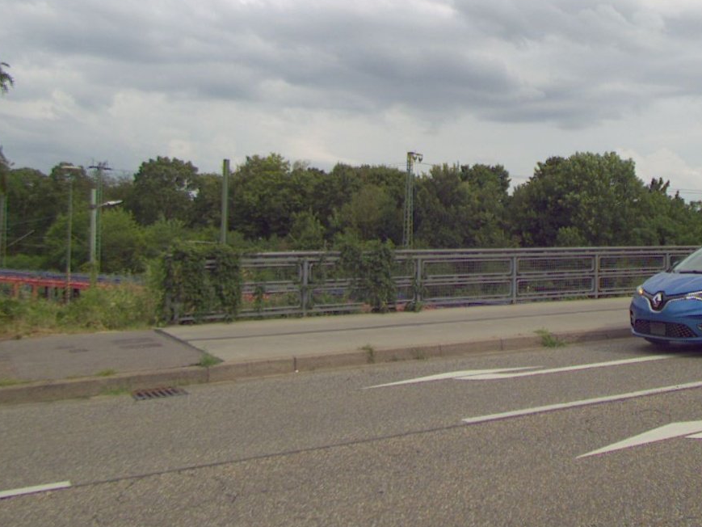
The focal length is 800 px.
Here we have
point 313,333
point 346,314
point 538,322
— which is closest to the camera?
point 313,333

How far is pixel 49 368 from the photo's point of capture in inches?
346

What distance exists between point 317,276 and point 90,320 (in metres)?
3.45

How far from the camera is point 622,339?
37.0ft

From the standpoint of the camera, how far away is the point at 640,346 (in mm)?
10624

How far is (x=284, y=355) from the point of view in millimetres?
9451

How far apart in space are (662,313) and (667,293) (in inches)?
11.0

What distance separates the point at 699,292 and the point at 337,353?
4.59 meters

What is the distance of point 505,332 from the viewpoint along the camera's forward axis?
10972 millimetres

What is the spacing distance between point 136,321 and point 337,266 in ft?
10.5

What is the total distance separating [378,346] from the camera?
998 centimetres

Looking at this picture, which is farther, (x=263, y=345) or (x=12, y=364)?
(x=263, y=345)

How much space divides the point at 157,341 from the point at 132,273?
4.57 meters

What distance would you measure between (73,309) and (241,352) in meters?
4.72

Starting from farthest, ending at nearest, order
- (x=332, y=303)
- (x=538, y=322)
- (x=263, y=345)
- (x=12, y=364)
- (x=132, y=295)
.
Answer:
(x=332, y=303), (x=132, y=295), (x=538, y=322), (x=263, y=345), (x=12, y=364)

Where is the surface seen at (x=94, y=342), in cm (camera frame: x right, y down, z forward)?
(-320, 95, 1069)

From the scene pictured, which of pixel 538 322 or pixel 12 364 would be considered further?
pixel 538 322

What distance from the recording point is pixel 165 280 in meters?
12.5

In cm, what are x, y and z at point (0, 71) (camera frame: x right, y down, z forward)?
(-478, -257, 1160)

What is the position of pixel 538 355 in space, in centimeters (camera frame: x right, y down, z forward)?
(240, 112, 1005)

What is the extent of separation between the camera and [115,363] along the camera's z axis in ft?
29.3

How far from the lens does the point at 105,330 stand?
38.5ft

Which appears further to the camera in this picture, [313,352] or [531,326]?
[531,326]
